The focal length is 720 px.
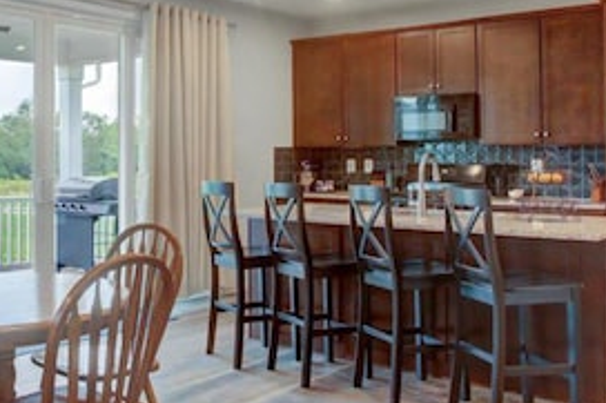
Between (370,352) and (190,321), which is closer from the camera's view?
(370,352)

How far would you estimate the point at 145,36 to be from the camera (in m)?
5.42

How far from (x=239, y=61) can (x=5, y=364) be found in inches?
179

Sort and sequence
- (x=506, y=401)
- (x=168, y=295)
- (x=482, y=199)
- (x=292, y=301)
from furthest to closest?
1. (x=292, y=301)
2. (x=506, y=401)
3. (x=482, y=199)
4. (x=168, y=295)

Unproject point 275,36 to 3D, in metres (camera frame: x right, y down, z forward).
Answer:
(-0.29, -1.59, 6.94)

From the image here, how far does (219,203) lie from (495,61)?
295 cm

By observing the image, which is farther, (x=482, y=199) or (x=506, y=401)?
(x=506, y=401)

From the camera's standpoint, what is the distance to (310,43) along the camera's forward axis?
7089 mm

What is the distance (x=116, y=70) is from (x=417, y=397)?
3.26 m

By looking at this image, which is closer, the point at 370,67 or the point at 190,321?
the point at 190,321

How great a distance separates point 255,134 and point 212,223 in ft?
6.53

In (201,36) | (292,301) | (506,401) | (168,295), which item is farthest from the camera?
(201,36)

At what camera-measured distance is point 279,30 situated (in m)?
7.00

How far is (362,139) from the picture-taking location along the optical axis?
6.88 metres

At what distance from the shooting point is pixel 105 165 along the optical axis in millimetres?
5382

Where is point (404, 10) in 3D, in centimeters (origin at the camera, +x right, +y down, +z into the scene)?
(91, -181, 694)

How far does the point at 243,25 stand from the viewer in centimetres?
652

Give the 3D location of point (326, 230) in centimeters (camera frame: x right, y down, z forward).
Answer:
(12, 17, 455)

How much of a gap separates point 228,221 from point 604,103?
3046mm

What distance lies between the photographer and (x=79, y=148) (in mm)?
5122

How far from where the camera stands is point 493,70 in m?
6.23

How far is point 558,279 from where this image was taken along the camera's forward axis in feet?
12.1

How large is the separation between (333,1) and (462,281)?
3.65 m
